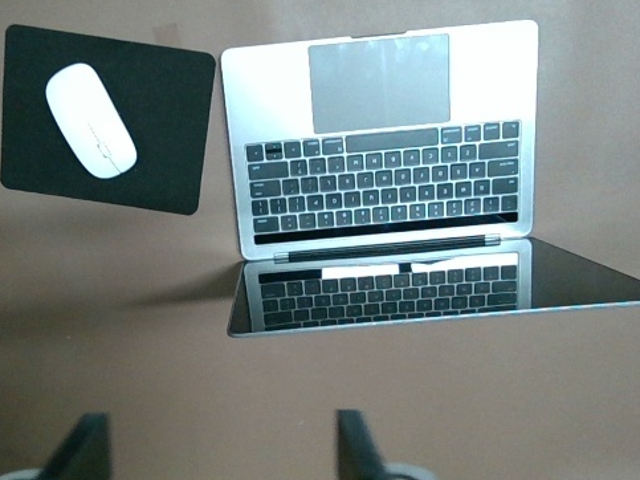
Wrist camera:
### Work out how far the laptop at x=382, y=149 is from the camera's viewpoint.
It's about 0.511 m away.

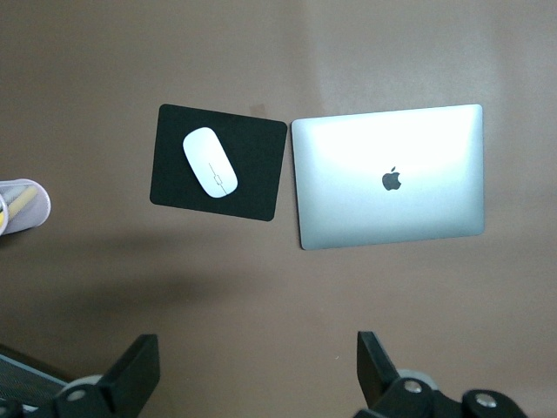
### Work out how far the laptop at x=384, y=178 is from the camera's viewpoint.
It's about 0.542 m away.

